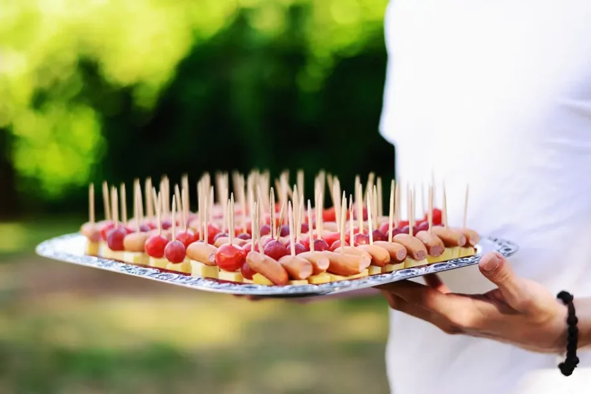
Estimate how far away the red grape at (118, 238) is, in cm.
146.6
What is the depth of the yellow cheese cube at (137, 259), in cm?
143.6
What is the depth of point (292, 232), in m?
1.31
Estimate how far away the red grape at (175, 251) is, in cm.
139.2
